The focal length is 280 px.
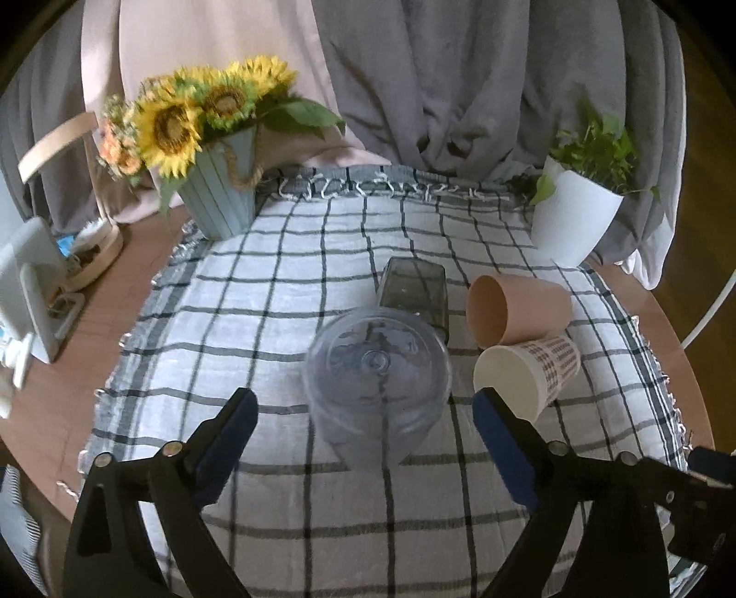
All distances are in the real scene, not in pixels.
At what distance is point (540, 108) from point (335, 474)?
0.620m

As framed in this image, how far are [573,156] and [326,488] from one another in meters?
0.459

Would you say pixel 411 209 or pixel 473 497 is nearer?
pixel 473 497

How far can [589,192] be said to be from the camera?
262mm

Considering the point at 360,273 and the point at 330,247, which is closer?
the point at 360,273

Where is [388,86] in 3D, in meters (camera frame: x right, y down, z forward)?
(0.038, -0.355, 0.338)

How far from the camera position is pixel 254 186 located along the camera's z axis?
0.352 meters

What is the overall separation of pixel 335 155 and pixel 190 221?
29.7cm

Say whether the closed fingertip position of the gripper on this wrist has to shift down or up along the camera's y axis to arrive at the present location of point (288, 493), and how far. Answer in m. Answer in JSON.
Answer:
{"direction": "down", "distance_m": 0.101}

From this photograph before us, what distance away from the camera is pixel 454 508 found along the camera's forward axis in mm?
168

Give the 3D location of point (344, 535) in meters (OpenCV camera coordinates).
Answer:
(-0.014, 0.160, 0.155)

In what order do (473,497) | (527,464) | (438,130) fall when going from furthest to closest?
(438,130) > (473,497) > (527,464)

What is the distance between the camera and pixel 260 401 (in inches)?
8.85

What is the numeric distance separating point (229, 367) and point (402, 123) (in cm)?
44.2

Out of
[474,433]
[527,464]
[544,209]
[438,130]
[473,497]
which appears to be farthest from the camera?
[438,130]

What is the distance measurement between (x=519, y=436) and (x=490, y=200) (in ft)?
1.659

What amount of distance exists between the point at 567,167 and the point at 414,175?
27.4 cm

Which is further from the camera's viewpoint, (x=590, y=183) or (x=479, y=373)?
(x=590, y=183)

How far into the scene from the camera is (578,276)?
13.94 inches

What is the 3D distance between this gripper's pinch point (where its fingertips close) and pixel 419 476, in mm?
115

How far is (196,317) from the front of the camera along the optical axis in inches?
11.06

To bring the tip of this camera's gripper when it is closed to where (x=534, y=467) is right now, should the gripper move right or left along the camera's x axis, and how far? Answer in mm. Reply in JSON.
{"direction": "right", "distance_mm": 48}

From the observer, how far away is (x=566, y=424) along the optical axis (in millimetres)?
206

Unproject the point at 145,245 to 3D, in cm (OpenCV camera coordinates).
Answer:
(-40.5, -12.4, 39.6)

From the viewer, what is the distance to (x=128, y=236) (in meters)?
0.423

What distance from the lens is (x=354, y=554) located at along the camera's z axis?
145 millimetres

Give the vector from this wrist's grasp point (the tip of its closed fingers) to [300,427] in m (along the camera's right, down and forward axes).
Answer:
(-0.052, 0.059, 0.082)
